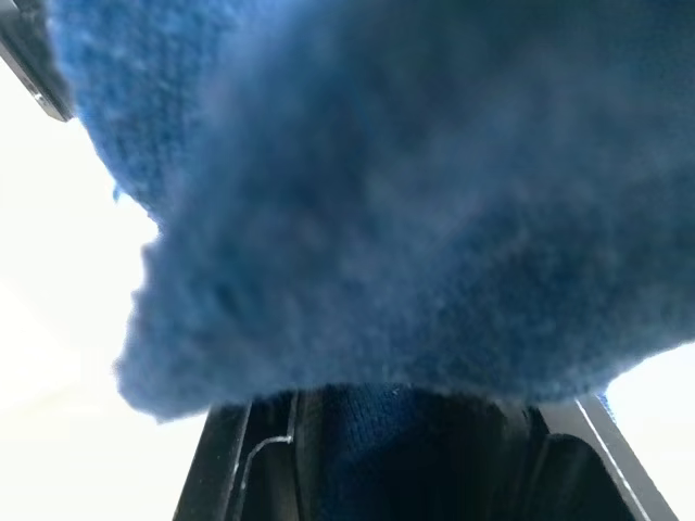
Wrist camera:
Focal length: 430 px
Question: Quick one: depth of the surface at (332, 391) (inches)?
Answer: approximately 2.8 inches

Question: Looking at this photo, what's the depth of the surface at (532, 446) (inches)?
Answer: approximately 2.3 inches

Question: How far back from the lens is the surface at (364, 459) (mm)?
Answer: approximately 71 millimetres

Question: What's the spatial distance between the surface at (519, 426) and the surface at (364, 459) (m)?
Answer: approximately 0.026 metres

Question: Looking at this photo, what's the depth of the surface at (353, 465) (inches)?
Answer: approximately 2.8 inches

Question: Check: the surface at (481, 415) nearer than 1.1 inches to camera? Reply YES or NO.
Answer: NO

